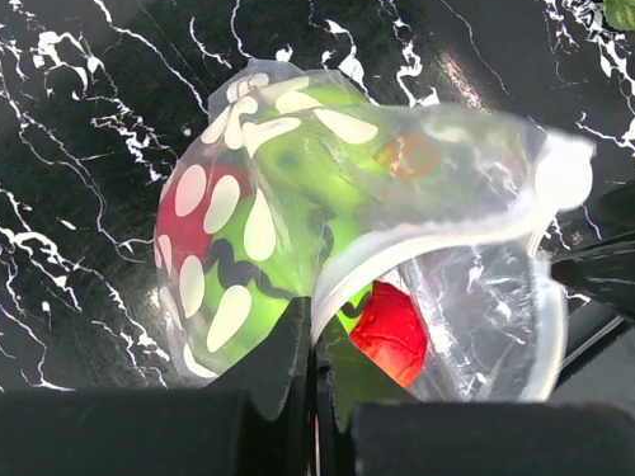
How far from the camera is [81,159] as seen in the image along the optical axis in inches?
13.09

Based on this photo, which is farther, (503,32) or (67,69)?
(503,32)

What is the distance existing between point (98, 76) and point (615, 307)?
12.76 inches

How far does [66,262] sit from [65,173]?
6.0 centimetres

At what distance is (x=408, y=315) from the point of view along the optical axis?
0.26 meters

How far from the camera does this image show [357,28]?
0.34 m

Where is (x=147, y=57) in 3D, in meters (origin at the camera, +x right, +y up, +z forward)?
(-0.112, 0.120, 0.330)

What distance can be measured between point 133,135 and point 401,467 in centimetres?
34.0

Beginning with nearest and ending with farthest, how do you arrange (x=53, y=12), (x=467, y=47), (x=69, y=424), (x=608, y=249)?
(x=69, y=424), (x=608, y=249), (x=53, y=12), (x=467, y=47)

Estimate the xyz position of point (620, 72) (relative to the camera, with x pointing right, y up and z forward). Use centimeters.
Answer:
(22.7, 12.4, 36.9)

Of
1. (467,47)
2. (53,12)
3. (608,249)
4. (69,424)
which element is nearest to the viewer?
(69,424)

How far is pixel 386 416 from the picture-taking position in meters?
0.03

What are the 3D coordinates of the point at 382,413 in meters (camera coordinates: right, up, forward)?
(0.005, -0.012, 0.034)

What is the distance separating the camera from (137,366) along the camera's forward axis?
0.35 m

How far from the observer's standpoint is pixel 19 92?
323mm

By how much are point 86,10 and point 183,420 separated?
36.0cm

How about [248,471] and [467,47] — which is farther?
[467,47]

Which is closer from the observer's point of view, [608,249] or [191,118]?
[608,249]

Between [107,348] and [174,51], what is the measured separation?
0.689 ft

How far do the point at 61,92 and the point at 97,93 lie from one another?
2.3 centimetres

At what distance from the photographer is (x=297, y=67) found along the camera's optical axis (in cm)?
34.2

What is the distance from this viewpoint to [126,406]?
3.3 cm

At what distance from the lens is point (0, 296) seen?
33.6 cm
